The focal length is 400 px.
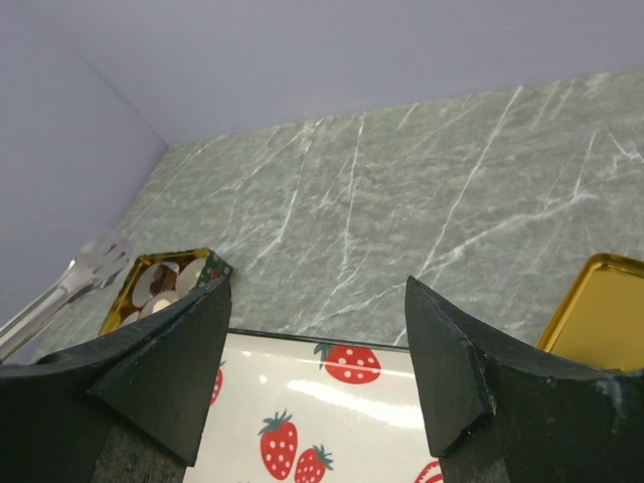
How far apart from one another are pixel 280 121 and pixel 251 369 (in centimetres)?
48.6

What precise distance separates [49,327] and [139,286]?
275 mm

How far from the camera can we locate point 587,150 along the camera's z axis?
440 millimetres

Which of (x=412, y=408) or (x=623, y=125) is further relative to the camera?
(x=623, y=125)

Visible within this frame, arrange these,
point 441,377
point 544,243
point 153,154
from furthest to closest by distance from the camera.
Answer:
point 153,154 > point 544,243 > point 441,377

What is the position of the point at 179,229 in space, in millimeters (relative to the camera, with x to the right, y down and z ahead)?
(-278, -18, 731)

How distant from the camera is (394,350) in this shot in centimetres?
40.1

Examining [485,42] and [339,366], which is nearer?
[339,366]

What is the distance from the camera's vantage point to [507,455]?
0.067 m

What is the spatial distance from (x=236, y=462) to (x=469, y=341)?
0.418 metres

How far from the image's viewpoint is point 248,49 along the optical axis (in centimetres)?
65.2

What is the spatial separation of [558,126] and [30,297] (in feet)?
2.999

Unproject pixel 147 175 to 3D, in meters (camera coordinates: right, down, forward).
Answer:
(-0.433, -0.152, 0.933)

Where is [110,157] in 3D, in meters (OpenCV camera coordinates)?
(-0.482, -0.180, 0.861)

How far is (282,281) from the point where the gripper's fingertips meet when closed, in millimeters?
397

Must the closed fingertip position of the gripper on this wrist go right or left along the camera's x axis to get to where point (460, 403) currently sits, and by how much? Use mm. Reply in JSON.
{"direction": "right", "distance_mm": 33}

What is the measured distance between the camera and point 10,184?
71.0cm

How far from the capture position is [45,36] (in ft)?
2.477

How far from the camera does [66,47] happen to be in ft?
2.578

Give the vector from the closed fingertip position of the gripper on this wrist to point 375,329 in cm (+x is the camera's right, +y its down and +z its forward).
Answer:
(5.6, 8.1, 28.7)

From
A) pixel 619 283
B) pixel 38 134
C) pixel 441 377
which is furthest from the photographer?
pixel 38 134

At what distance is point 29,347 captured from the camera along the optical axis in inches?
28.75

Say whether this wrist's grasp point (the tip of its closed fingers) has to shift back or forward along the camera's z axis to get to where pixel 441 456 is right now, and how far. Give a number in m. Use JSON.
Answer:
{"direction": "back", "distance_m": 0.050}

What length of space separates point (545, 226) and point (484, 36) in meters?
0.269

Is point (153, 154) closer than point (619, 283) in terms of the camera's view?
No

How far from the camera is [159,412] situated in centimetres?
8.8

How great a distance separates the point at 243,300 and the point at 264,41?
0.408 meters
